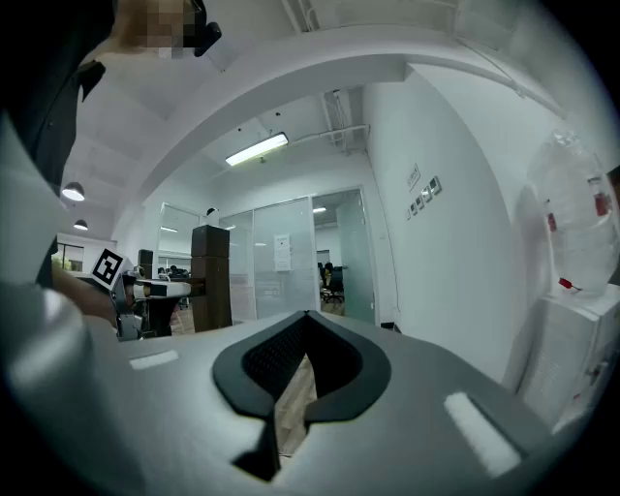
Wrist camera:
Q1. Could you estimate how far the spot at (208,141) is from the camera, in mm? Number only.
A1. 931

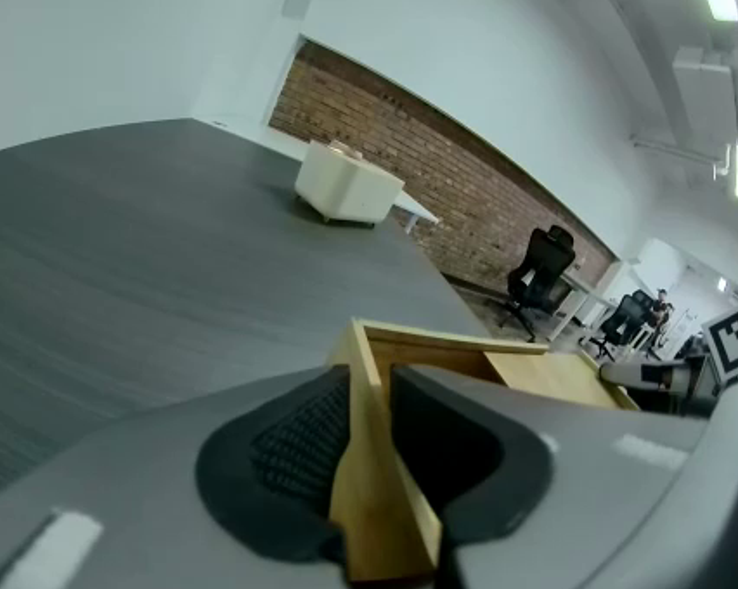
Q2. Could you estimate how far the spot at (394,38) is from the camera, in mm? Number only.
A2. 1172

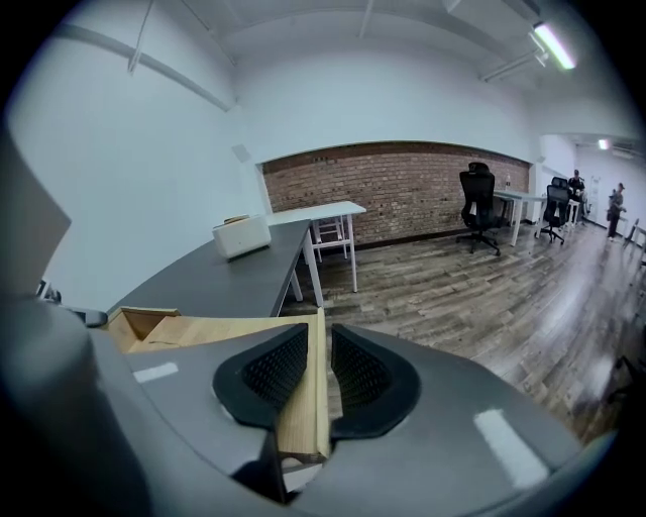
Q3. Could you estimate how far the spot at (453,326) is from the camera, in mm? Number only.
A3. 772

